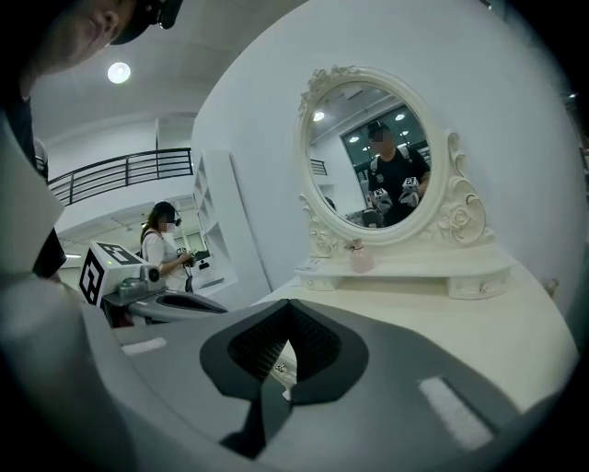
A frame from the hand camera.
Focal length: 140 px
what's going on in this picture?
a gray gripper with black jaws points at a cream vanity with an ornate oval mirror that reflects a person in dark clothes, while someone in a white top and headset stands in the background.
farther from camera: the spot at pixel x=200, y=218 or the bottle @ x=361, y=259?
I think the spot at pixel x=200, y=218.
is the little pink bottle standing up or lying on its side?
standing up
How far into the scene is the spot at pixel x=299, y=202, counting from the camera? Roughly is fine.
About 70cm from the camera.
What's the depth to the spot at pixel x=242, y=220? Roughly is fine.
Roughly 114cm from the viewpoint.
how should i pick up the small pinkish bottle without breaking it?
close the jaws gently around its body and lift it slowly, keeping clear of the surface behind it.
